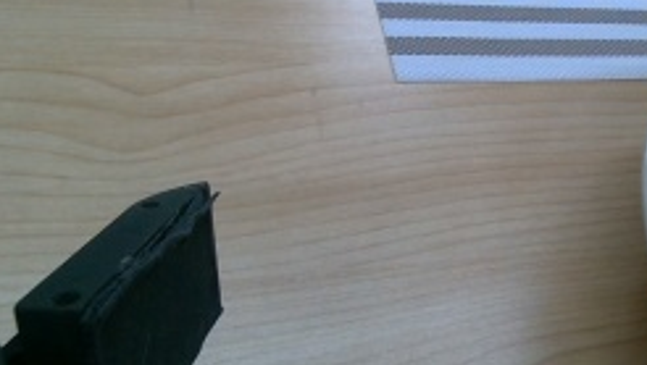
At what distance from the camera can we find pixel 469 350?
15.0cm

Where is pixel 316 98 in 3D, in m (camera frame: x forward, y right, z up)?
(0.204, -0.002, 0.030)

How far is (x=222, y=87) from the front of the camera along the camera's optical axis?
20.4 cm

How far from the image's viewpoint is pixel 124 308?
0.070 meters

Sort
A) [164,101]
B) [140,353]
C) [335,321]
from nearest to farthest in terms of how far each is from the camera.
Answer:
[140,353] < [335,321] < [164,101]

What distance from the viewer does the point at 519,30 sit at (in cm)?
23.6

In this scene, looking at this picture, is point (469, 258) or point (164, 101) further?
point (164, 101)

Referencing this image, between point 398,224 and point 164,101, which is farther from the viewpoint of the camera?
point 164,101

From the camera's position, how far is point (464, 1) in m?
0.246

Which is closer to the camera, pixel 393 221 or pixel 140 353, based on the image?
pixel 140 353

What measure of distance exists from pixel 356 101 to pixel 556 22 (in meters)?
0.107

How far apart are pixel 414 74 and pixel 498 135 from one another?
1.57 inches

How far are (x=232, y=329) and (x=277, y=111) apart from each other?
79mm

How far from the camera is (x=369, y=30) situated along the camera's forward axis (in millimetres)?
228

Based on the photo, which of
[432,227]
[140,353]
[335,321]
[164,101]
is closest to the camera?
[140,353]

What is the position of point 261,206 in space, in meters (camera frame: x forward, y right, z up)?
(0.175, -0.018, -0.007)

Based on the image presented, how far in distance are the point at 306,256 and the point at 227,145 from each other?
4.8 centimetres

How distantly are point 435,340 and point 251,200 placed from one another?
68 mm

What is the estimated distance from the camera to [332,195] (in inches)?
7.06

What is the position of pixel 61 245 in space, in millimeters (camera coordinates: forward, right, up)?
(164, -70, -17)

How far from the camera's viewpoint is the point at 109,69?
0.206 m

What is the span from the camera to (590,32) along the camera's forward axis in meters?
0.240
